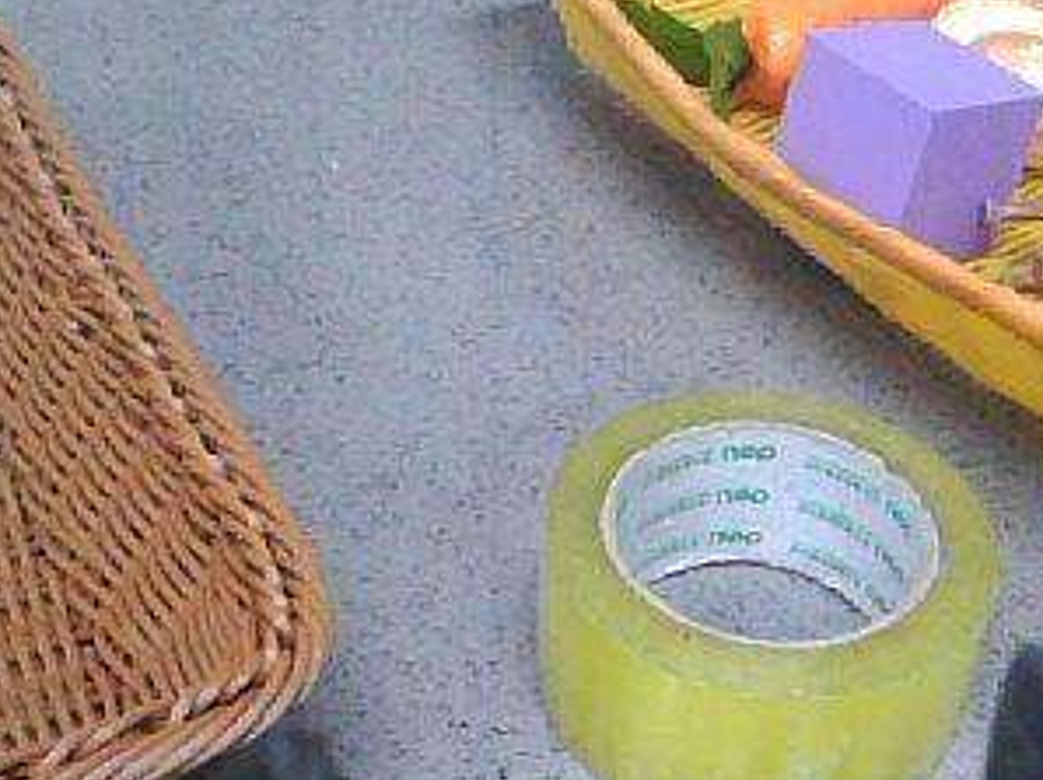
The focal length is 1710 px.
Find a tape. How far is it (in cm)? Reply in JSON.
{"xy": [729, 729], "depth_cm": 37.7}
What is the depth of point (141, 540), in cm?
39.7
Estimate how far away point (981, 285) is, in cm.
46.5
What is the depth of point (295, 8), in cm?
70.4
